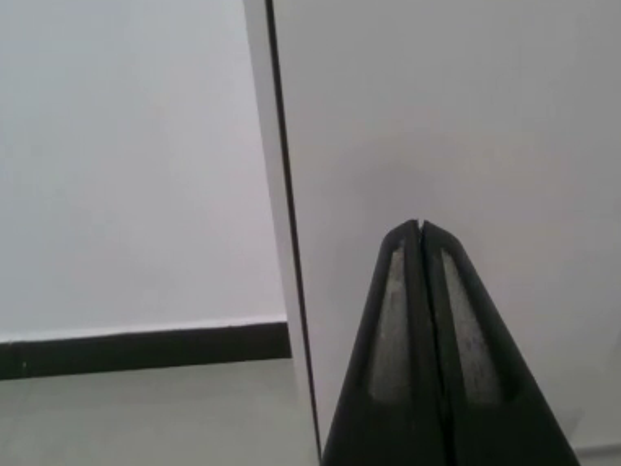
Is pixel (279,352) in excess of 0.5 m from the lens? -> Yes
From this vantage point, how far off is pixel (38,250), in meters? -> 0.557 m
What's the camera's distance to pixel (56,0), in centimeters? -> 41.8 cm
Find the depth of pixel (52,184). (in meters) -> 0.512 m
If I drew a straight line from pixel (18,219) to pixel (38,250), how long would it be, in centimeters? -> 3.8 cm
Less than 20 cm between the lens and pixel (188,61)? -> No
